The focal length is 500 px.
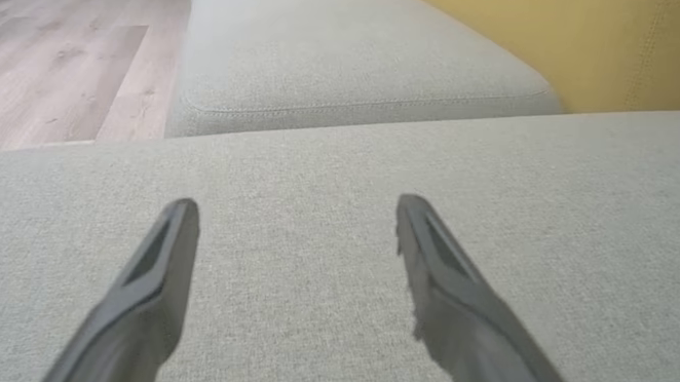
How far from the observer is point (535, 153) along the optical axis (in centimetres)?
44.7

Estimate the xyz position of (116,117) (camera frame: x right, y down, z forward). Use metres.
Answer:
(-0.637, -0.210, 1.375)

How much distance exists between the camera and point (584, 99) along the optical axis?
0.759 m

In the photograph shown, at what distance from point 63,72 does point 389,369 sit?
183.9 cm

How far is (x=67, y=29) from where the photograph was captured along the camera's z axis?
2.189 meters

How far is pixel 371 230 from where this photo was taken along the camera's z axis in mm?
340

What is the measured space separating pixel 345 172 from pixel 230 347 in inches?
7.49

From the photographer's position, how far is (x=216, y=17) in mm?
955

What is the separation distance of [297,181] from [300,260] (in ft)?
0.319

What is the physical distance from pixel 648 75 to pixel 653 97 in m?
0.032

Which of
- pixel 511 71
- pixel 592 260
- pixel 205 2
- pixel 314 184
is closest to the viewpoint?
pixel 592 260

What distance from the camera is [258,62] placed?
2.328ft

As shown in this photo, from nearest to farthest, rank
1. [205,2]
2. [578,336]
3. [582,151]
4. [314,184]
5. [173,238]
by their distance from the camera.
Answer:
[173,238] → [578,336] → [314,184] → [582,151] → [205,2]

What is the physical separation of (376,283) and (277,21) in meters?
0.680

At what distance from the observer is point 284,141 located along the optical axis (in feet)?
1.554

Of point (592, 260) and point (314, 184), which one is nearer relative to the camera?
point (592, 260)

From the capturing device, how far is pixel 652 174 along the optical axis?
0.417m

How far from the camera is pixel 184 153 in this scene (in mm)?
450

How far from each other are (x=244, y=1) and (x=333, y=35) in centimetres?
33.3

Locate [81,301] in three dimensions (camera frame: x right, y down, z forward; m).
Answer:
(-0.148, 0.064, 0.278)

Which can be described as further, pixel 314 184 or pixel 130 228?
pixel 314 184

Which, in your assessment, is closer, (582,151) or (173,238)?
(173,238)

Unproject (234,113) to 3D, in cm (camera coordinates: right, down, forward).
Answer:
(-13.5, -9.9, 63.0)
